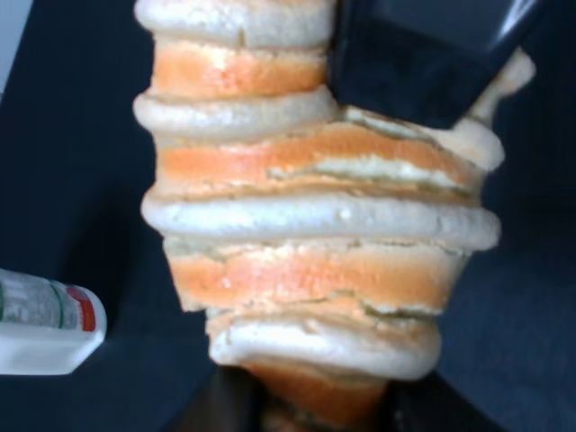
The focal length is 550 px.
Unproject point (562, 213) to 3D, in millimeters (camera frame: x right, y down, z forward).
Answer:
(144, 0, 289)

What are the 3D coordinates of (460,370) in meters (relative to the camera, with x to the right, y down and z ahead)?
(0.091, 0.082, 0.290)

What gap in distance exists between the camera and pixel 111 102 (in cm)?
40.8

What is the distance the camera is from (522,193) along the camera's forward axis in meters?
0.299

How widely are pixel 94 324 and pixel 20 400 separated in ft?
0.296

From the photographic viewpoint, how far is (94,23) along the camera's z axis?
0.438 m

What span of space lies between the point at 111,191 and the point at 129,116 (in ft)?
0.188

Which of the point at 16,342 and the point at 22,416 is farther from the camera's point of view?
the point at 22,416

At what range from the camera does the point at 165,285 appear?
13.72 inches

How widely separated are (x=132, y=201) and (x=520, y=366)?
0.257m

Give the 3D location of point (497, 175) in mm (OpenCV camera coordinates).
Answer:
(116, -21, 305)

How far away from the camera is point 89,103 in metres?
0.416

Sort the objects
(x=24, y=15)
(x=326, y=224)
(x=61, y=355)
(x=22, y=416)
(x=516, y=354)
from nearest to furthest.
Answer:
(x=326, y=224)
(x=516, y=354)
(x=61, y=355)
(x=22, y=416)
(x=24, y=15)

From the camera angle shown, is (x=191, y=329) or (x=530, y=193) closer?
(x=530, y=193)

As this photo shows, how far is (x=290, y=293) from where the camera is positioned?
0.080m

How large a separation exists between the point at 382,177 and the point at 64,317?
0.924 ft

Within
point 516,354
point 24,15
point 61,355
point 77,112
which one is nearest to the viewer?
point 516,354

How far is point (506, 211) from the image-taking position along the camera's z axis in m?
0.299

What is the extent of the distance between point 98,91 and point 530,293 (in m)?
0.326

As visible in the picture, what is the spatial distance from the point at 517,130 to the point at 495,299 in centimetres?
9.5

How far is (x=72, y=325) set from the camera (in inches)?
12.68

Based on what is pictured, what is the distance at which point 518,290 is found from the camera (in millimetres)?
290

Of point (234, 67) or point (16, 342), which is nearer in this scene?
point (234, 67)
